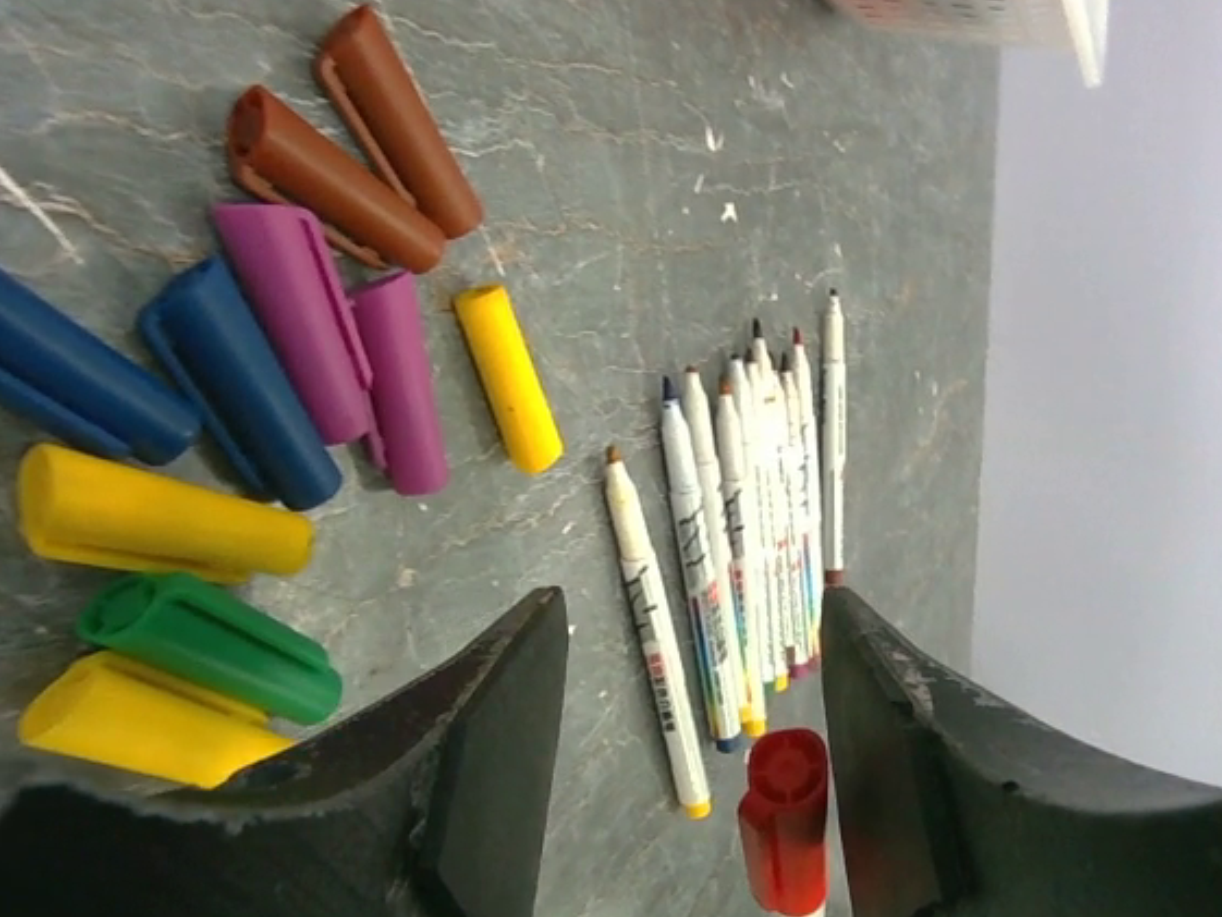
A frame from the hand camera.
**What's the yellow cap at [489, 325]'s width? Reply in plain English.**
The yellow cap at [489, 325]: about 1.2 centimeters.

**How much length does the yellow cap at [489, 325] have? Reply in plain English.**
Around 4.2 centimeters, longest side.

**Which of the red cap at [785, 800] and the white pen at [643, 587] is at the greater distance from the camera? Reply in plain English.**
The white pen, by depth.

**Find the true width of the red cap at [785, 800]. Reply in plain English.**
Close to 1.2 centimeters.

